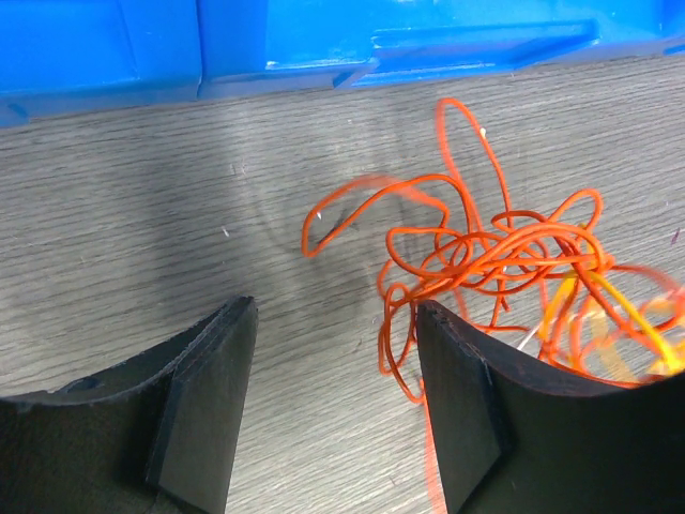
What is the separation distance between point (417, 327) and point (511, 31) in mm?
93

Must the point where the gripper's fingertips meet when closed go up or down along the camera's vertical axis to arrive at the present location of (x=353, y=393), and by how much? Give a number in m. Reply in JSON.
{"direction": "down", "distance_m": 0.038}

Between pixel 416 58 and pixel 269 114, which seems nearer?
pixel 416 58

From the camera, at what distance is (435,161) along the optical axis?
17.2 centimetres

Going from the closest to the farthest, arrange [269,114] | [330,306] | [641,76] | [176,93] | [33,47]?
1. [33,47]
2. [176,93]
3. [269,114]
4. [330,306]
5. [641,76]

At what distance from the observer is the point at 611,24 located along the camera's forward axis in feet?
0.404

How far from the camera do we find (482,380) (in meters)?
0.083

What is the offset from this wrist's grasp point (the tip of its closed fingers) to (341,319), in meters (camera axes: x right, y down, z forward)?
(0.003, 0.006, 0.018)

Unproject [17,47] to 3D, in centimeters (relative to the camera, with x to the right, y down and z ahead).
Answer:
(-5.7, -3.7, 7.2)

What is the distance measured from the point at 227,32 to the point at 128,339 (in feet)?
0.345

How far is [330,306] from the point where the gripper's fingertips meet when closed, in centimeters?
1.6

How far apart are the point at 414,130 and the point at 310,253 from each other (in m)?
0.064

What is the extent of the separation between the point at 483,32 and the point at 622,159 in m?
0.149

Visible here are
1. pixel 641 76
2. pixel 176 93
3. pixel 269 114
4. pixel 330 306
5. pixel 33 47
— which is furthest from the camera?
pixel 641 76

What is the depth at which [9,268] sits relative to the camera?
124mm

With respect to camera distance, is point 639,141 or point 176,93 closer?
point 176,93

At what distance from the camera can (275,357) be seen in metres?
0.160

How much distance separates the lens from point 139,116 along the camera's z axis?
0.130m

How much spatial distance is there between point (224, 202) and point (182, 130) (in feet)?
0.087

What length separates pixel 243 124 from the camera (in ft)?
0.466

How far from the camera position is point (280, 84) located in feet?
0.364

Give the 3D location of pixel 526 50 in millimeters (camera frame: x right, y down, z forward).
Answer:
(57, -65, 130)

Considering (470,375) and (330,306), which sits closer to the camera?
(470,375)

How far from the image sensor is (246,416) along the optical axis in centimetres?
15.9

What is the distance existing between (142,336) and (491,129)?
0.160 metres

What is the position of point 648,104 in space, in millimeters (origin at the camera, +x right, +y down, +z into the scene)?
(156, -80, 213)

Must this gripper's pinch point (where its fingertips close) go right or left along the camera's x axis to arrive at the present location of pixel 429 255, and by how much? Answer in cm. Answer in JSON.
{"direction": "right", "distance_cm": 4.0}
